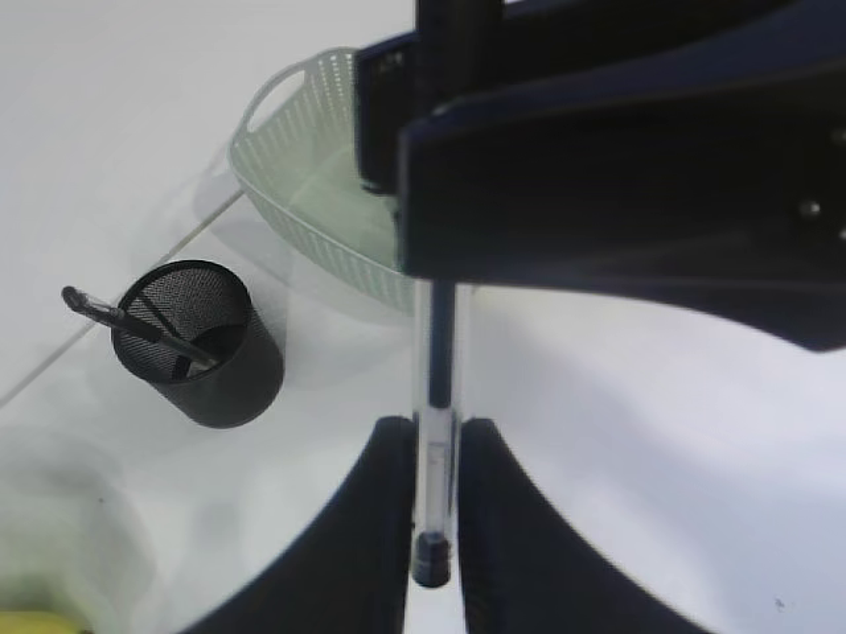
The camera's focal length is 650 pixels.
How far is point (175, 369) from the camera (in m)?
0.470
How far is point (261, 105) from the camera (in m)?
0.509
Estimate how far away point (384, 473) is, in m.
0.095
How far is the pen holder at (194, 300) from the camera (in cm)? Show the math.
Real size ≈ 12.2 cm
Edges: (133, 285), (275, 394)
Apparent size = √((275 - 133)² + (394 - 285)²) = 179 px
Distance = focal length · real size / apparent size = 650 · 12.2 / 179 = 44.3 cm
